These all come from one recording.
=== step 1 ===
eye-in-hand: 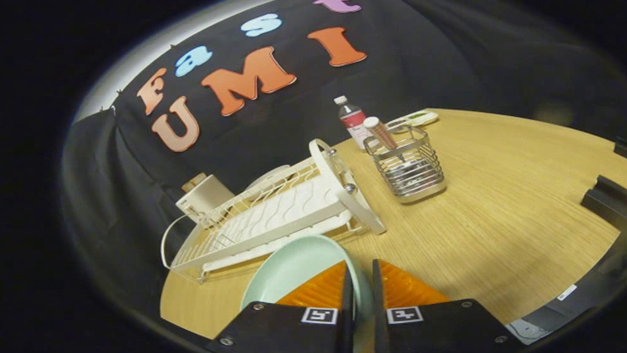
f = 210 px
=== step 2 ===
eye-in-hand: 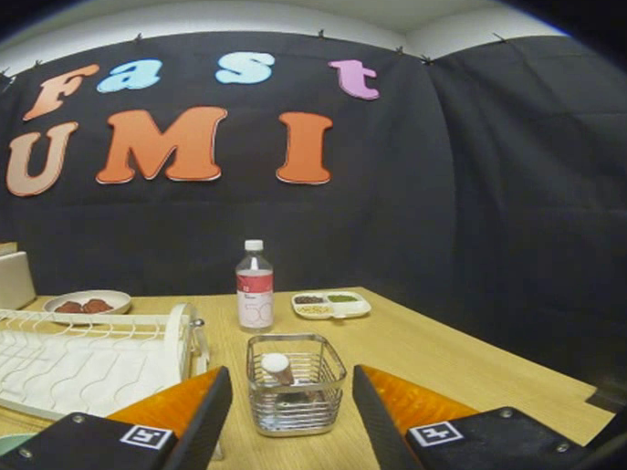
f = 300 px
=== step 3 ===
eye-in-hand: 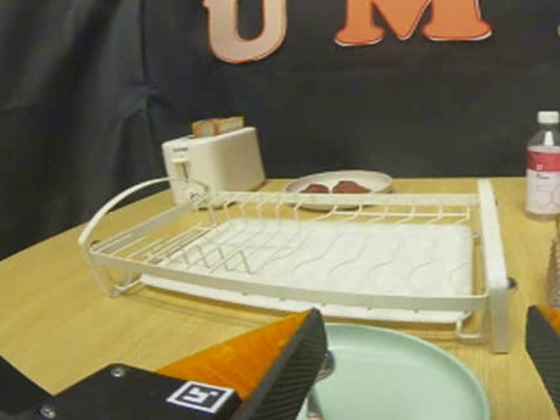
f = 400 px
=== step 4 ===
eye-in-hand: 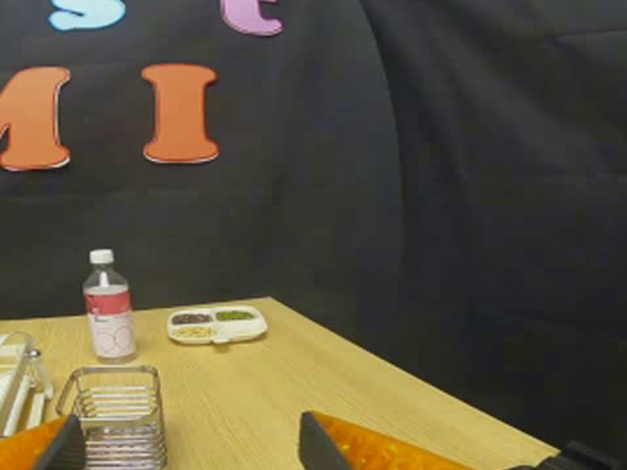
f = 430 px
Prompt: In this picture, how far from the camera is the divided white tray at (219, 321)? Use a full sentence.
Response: Measured from the camera, the divided white tray at (219, 321) is 0.656 m away.

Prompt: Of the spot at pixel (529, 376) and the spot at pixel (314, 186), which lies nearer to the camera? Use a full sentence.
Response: The nearer to the camera, of the spot at pixel (529, 376) and the spot at pixel (314, 186), is the spot at pixel (529, 376).

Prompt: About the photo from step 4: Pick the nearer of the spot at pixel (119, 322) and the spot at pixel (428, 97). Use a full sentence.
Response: For the spot at pixel (119, 322) versus the spot at pixel (428, 97), closer to the camera is the spot at pixel (119, 322).

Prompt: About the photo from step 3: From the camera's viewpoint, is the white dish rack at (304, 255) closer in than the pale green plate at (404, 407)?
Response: no

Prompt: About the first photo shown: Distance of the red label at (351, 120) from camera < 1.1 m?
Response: yes

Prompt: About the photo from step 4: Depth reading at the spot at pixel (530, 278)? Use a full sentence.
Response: The spot at pixel (530, 278) lies at roughly 0.753 m from the camera.

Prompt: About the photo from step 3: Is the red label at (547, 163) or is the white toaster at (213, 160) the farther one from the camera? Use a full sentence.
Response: When the red label at (547, 163) and the white toaster at (213, 160) are compared by camera distance, the farther is the white toaster.

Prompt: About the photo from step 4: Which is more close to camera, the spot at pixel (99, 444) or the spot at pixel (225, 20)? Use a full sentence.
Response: Of the spot at pixel (99, 444) and the spot at pixel (225, 20), the one in front from the camera's view is the spot at pixel (99, 444).

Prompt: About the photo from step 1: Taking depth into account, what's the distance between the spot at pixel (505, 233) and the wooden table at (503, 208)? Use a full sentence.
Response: From the spot at pixel (505, 233) to the wooden table at (503, 208) it is 0.034 m.

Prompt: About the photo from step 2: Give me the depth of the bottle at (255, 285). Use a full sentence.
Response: The bottle at (255, 285) appears at a camera distance of 0.461 m.

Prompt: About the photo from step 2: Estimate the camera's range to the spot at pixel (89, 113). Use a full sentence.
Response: In camera coordinates, the spot at pixel (89, 113) has a depth of 0.616 m.

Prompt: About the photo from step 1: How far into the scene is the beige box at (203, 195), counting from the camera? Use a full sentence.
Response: The picture puts the beige box at (203, 195) at a depth of 0.615 m.

